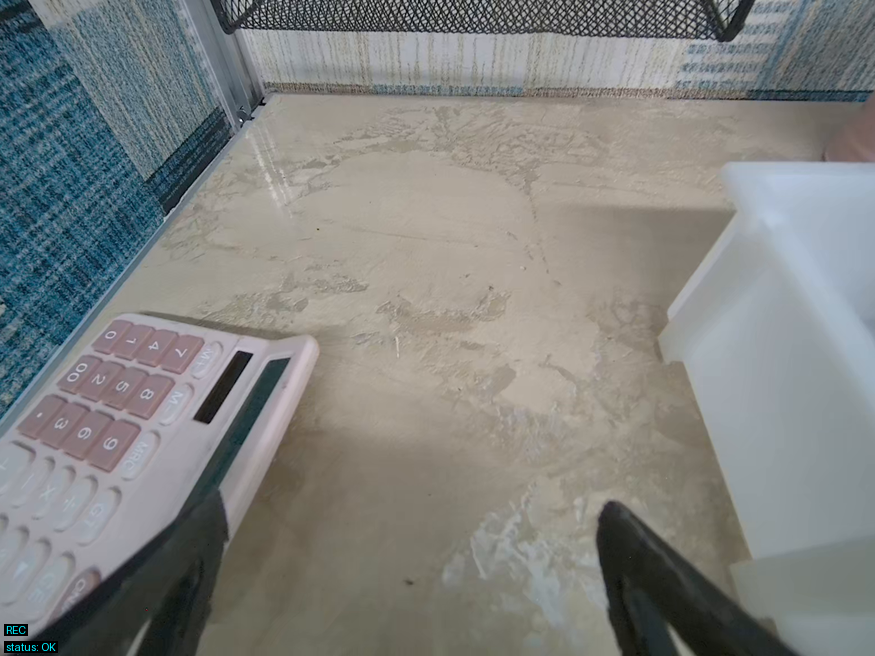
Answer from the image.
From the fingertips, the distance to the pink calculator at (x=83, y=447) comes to 0.150 metres.
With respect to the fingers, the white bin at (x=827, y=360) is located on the right.
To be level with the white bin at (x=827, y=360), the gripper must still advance 0.022 metres.
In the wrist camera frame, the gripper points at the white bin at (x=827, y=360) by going up.
